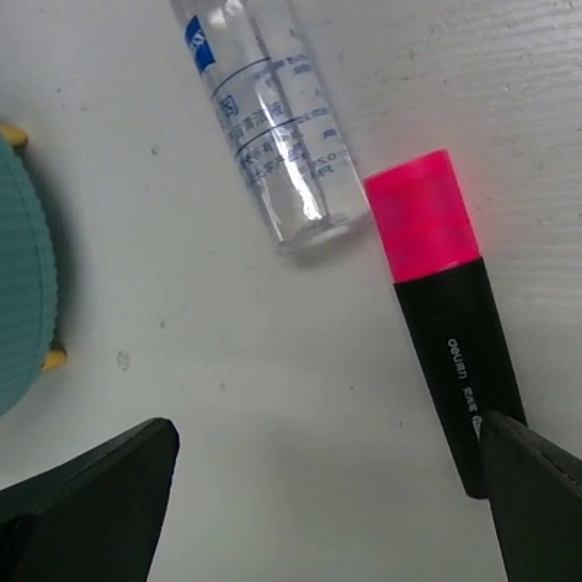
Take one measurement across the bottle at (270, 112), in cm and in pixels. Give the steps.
Real span ≈ 3.1 cm
Edges: (224, 132), (325, 89)
Span in the image = √((325 - 224)² + (132 - 89)²) = 110 px
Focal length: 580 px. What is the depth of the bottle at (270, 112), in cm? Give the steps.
Depth = focal length × real span / span in the image = 580 × 3.1 / 110 = 16.3 cm
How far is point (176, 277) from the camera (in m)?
0.21
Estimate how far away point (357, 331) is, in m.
0.19
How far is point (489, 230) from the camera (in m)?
0.17
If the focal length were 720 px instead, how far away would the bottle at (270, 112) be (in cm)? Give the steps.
Depth = focal length × real span / span in the image = 720 × 3.1 / 110 = 20.3 cm
